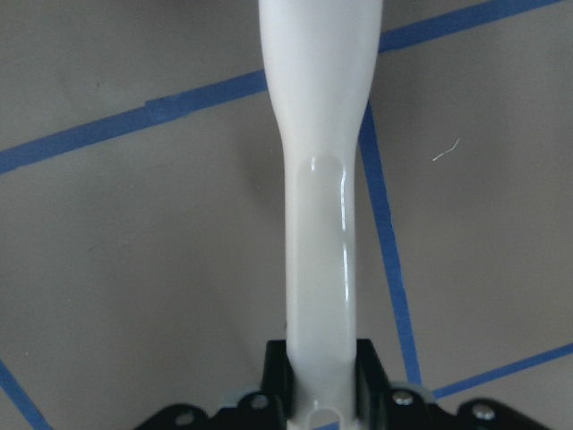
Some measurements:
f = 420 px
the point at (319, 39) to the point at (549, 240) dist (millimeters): 231
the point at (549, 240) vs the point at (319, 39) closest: point at (319, 39)
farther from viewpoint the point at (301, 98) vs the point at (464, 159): point at (464, 159)
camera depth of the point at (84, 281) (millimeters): 227
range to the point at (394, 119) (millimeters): 219
